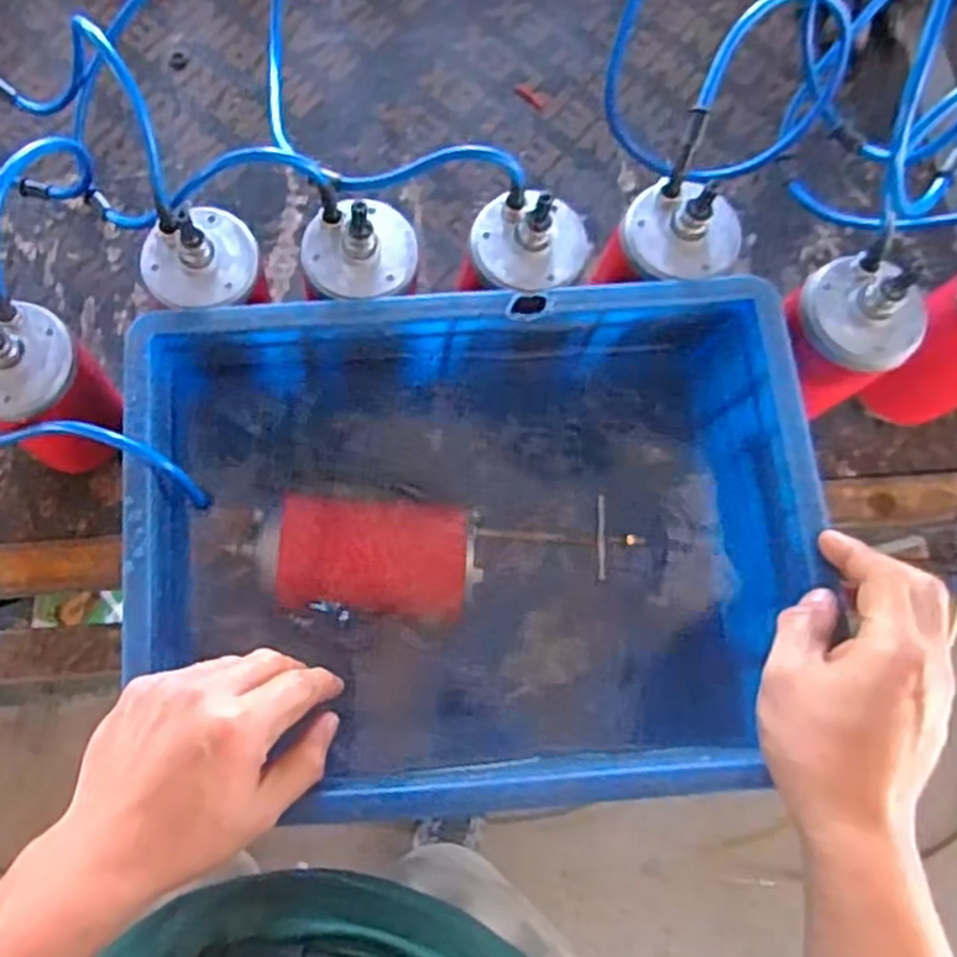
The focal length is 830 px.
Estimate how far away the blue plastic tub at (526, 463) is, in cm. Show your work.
Edge pixels: (121, 576), (832, 576)
Actual span ≈ 45.3 cm
Apparent span = 832 − 121 = 711 px
Distance = focal length × actual span / apparent span = 830 × 45.3 / 711 = 52.9 cm
